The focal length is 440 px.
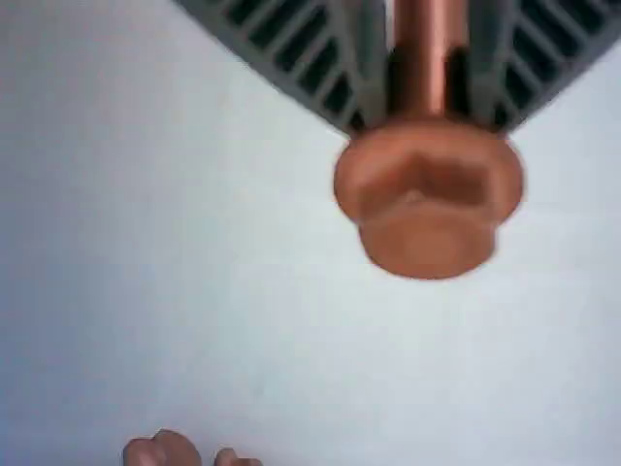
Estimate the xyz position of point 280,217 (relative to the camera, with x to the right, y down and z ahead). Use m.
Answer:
(-0.011, -0.006, 0.260)

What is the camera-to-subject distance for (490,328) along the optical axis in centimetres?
27.5

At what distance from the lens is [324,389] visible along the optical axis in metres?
0.279

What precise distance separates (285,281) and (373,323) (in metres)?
0.061

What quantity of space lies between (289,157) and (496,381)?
0.629ft

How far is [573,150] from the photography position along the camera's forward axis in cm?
25.6

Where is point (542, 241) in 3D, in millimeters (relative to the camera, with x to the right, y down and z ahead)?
(145, 8, 266)

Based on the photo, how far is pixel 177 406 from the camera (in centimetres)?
27.9

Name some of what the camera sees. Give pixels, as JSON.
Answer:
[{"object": "copper bolt", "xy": [427, 194]}]

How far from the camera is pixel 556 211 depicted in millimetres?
263

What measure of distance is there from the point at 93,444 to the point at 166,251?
136mm

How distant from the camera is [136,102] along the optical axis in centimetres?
24.5

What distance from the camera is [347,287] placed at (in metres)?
0.268

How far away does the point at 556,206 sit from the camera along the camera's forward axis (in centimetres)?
26.2
